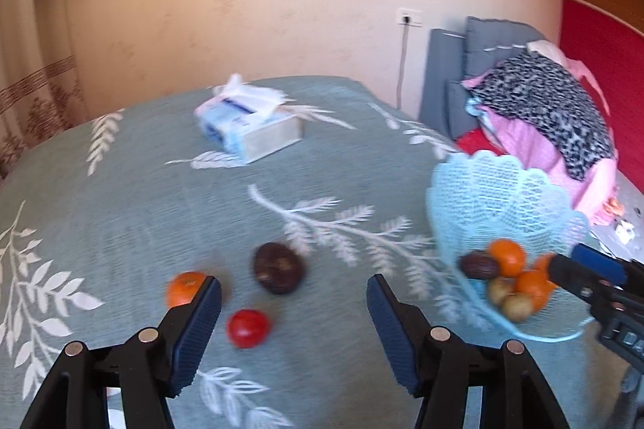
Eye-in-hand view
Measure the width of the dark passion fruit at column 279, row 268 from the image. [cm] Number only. 4.2
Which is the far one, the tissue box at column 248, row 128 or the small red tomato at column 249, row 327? tissue box
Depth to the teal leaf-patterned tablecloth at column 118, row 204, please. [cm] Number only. 27.4
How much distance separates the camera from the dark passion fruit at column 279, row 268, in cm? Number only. 19.8
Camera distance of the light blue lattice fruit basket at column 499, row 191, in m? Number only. 0.252
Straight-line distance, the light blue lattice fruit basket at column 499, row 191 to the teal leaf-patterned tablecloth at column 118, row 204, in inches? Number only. 17.3
